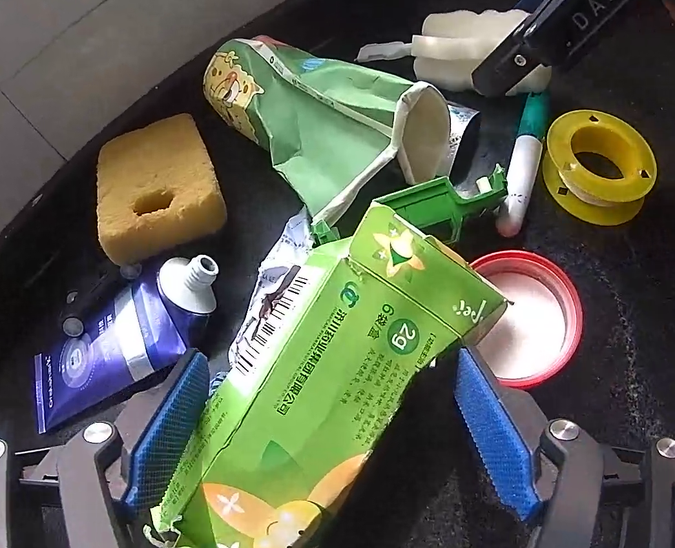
> Estimate depth: the crumpled green carton at <325, 386>. (Unit: centimeters)
10.0 cm
> Find the distance between the red lid at <538, 322> and the camera. (Unit: centimeters)
13.5 cm
> camera to the yellow sponge at <157, 186> distance pls
(Unit: centimeters)
17.5 cm
> hey which is further back, pixel <14, 142> or pixel <551, 238>
Pixel <14, 142>
> From the camera's point of view, how much farther is pixel <612, 62> than the green-and-white pen at <525, 161> (centimeters)?
3.1 cm
> Tell me how far into the scene pixel <591, 419> sits, measured from the camera. (Unit: centimeters)
11.8 cm
> Give me the depth of the blue tube at <124, 341>. (Unit: centimeters)
17.2 cm
> depth of pixel <401, 72> relative to pixel <308, 393>, how much more
(Unit: centimeters)
12.8 cm
